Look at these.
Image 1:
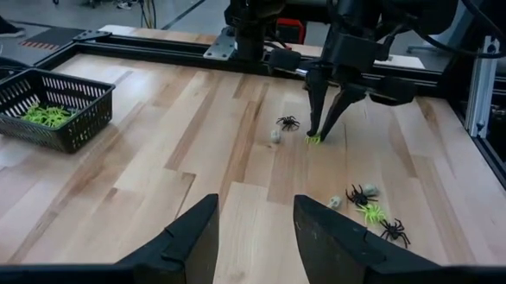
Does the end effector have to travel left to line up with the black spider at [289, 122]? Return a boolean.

false

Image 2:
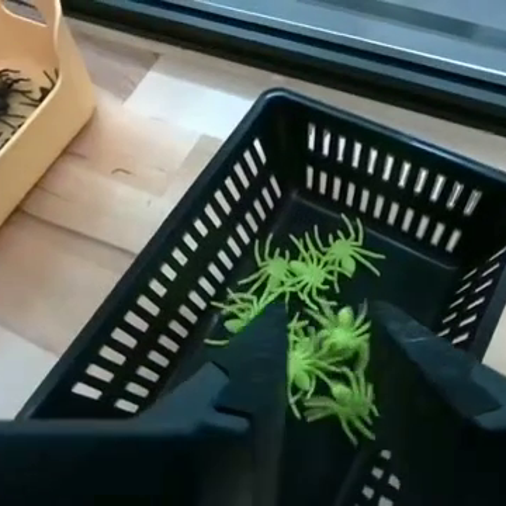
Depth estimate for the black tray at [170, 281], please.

about 16.8 cm

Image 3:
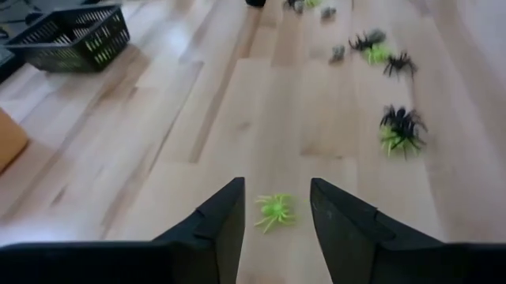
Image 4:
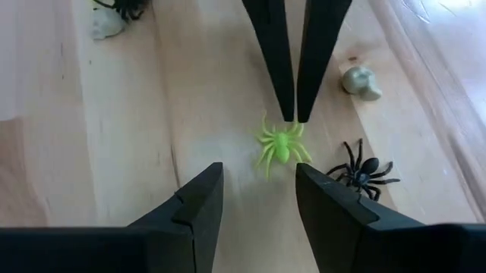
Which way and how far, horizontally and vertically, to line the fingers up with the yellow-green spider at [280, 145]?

0.8 cm to the right / 0.9 cm up

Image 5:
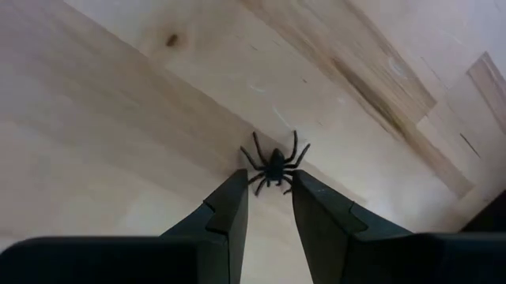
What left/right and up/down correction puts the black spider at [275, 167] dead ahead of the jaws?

0.0 cm to the left / 0.6 cm up

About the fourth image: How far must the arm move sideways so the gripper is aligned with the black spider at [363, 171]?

4.6 cm to the right

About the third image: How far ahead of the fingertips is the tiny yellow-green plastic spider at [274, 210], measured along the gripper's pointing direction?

about 5.8 cm

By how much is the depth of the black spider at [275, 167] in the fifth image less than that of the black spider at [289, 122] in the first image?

30.4 cm

